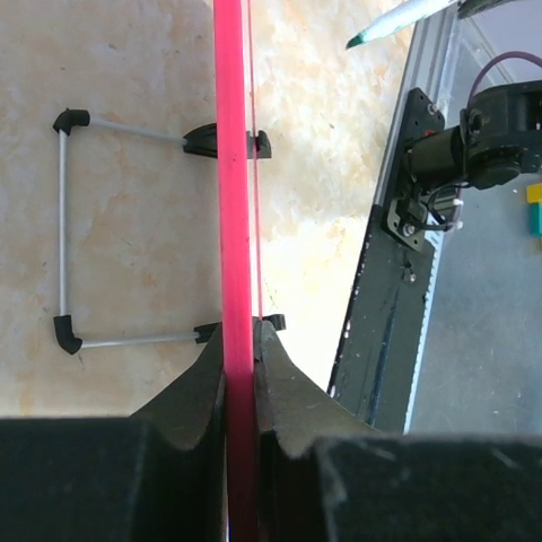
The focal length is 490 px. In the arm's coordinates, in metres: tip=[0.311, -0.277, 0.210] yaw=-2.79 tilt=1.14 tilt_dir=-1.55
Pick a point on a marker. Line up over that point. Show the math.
Marker: at (393, 22)
Spot straight below the gripper: (61, 343)
Error right in the image ≈ 0.063 m
Error up in the image ≈ 0.126 m
Image right, in the arm's axes = (cos(yaw), sin(yaw)) = (cos(-2.79), sin(-2.79)) = (-0.939, -0.344)
Image up, in the arm's axes = (-sin(yaw), cos(yaw)) = (0.344, -0.939)
Move = error right × image right + error up × image up = 0.063 × (-0.939, -0.344) + 0.126 × (0.344, -0.939) = (-0.016, -0.140) m
New position = tip + move = (0.311, -0.277) + (-0.016, -0.140) = (0.295, -0.417) m
Length of the move = √((-0.016)² + (-0.140)²) = 0.141 m
Lined up already (within 0.02 m)? 0.141 ≥ 0.02, so no
